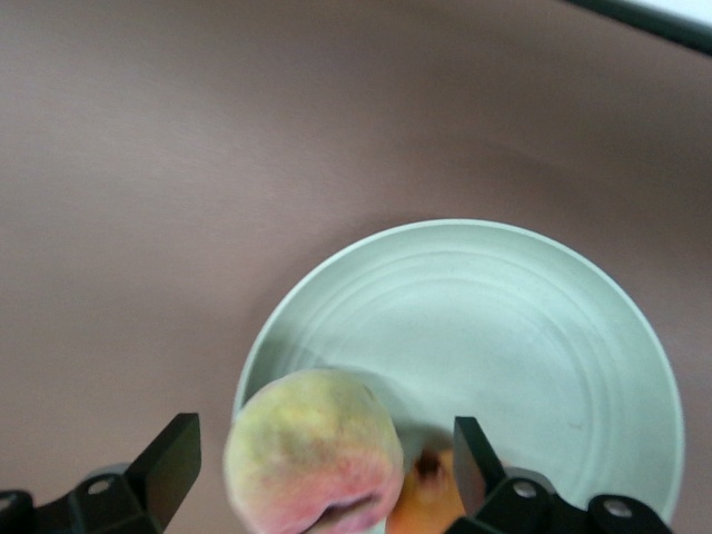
[request] Tell me how far into the scene point [2, 230] sits, measured from the camera. I need it in mm.
[reply] 251
[request] How far is point [3, 342] from where the picture was taken (mm)?
[reply] 253
[request] What is the distance between the camera and point [553, 413] (mm)?
[reply] 240
[request] Point [384, 322] — depth (mm)?
[reply] 239
[request] What's the distance between point [553, 413] and point [267, 472] (mm)?
[reply] 159
[request] Does point [353, 338] appear closer to the camera than point [267, 472] in this picture? (Y/N)
[reply] N
[request] How far apart, point to point, are point [2, 230] and point [421, 494] (mm)?
[reply] 276
[request] How far does the camera sit from point [421, 494] (mm)?
[reply] 204
